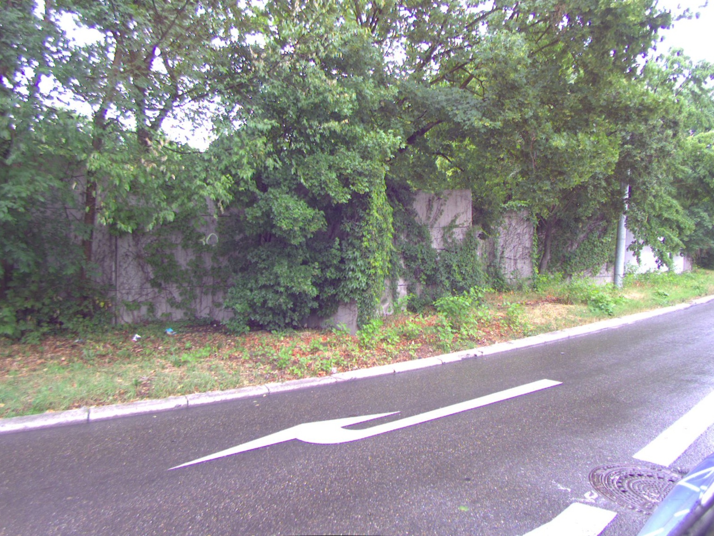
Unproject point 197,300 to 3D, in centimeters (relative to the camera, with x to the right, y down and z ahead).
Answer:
(-351, 68, 957)

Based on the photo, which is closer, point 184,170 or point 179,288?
point 184,170

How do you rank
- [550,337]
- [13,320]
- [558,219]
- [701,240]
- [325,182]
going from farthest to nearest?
1. [701,240]
2. [558,219]
3. [550,337]
4. [13,320]
5. [325,182]

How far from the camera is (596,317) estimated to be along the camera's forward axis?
11236 mm

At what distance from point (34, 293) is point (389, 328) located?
616cm

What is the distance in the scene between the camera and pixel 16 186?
471 cm

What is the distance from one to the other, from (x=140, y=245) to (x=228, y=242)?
5.68 ft

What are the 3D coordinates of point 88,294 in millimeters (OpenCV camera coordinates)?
(-4855, 453, 7789)

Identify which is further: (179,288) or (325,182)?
(179,288)

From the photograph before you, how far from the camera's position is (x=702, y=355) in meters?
7.61

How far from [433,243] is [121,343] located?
26.2 feet

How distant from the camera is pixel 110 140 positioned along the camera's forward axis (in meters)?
5.40

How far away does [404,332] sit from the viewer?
830 centimetres

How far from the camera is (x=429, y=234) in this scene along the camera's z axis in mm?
12009

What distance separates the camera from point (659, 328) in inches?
417

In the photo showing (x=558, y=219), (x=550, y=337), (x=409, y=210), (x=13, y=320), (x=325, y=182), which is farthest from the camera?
(x=558, y=219)

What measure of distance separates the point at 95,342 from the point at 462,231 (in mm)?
9019

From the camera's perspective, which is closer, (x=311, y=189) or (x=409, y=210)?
(x=311, y=189)

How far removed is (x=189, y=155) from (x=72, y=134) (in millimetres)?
1629

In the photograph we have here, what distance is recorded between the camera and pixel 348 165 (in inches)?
278

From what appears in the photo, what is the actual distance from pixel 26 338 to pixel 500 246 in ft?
45.0

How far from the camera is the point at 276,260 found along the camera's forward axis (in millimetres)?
7709

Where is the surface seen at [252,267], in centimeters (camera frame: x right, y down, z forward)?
(-199, 0, 837)
